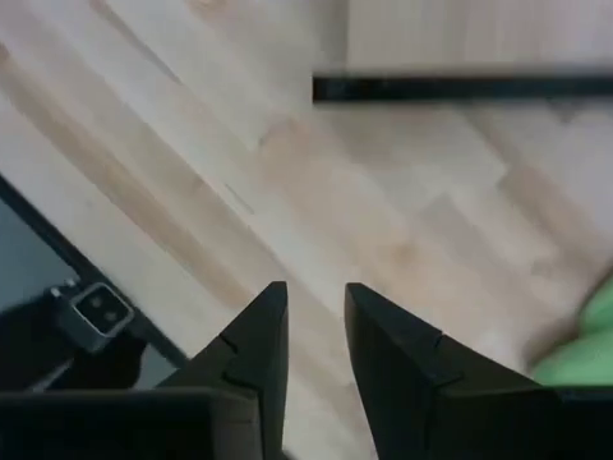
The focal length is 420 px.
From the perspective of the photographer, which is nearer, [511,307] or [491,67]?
[491,67]

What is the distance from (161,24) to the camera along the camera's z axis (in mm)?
319

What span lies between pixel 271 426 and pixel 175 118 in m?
0.31

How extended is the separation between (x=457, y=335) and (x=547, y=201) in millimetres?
127

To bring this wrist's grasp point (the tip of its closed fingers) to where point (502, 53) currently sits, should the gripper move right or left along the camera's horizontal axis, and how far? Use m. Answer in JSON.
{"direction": "right", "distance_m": 0.113}

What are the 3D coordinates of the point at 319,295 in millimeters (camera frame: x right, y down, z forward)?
(11, 57, 363)

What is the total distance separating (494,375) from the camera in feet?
0.20

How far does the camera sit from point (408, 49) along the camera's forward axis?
0.26 meters

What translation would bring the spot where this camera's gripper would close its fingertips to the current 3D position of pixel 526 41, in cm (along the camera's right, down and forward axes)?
(12.5, -13.0, 14.0)

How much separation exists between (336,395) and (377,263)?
0.14 metres

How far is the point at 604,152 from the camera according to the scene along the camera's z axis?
0.30 meters

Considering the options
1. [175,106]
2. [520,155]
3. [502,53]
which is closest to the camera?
[502,53]

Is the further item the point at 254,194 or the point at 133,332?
the point at 133,332

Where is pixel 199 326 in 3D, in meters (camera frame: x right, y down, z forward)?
(-0.102, 0.092, 0.390)

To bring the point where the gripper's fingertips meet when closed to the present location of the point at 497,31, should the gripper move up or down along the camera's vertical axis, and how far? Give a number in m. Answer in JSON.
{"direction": "up", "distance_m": 0.137}

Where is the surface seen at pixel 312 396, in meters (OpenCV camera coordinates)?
(0.005, 0.158, 0.392)

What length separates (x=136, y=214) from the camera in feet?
1.21

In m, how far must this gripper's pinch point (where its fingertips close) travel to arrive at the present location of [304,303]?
0.26

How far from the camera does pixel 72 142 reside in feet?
1.18

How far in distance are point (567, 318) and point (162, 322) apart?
35.1 centimetres

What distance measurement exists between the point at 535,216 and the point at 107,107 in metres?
0.35

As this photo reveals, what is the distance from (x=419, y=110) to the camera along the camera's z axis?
0.31 metres

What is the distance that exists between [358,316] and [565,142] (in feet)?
0.92

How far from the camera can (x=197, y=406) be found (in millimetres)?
34

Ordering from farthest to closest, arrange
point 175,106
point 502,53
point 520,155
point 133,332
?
point 133,332 > point 175,106 > point 520,155 > point 502,53

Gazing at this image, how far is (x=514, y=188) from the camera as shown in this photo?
314mm

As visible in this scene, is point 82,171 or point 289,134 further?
point 82,171
